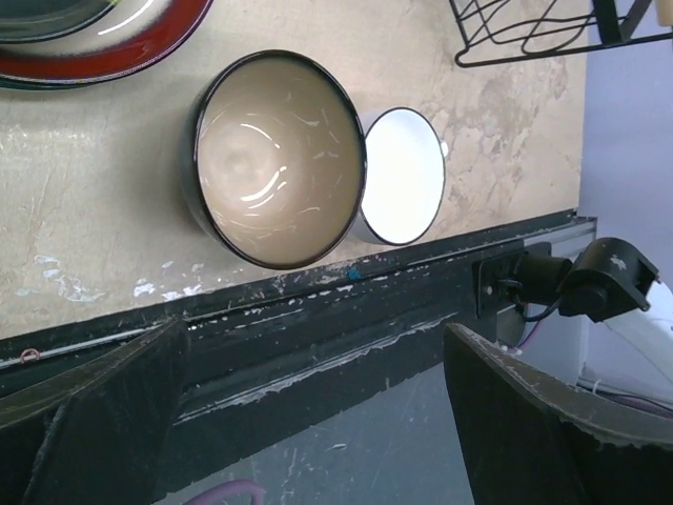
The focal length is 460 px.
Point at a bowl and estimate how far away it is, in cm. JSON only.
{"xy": [273, 167], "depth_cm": 32.2}
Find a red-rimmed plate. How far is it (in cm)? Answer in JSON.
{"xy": [28, 63], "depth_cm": 19.8}
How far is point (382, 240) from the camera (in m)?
0.344
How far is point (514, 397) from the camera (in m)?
0.089
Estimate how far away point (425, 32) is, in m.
0.432
